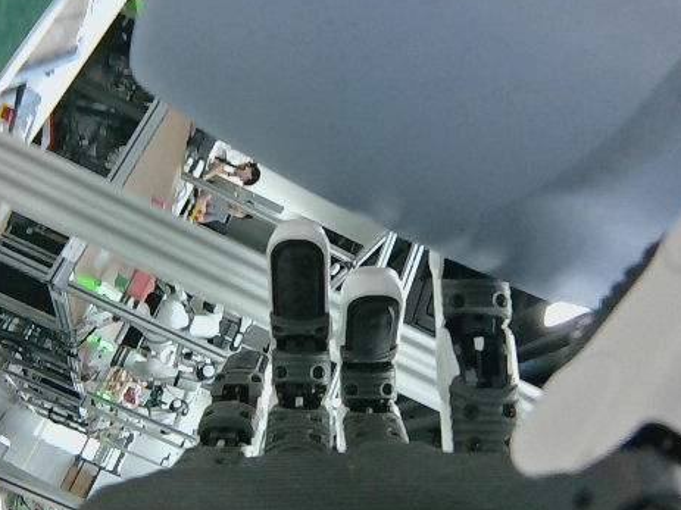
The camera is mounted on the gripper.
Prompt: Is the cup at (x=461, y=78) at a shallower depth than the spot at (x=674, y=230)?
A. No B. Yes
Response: A

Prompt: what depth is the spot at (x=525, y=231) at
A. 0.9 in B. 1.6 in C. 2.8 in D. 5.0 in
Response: D

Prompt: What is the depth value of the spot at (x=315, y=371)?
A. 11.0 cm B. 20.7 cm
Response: B

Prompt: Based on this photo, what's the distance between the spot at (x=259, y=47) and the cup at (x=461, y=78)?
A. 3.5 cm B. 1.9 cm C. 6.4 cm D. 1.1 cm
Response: A

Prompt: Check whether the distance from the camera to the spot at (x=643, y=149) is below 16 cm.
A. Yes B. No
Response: A

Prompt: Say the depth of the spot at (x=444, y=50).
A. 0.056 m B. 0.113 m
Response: B

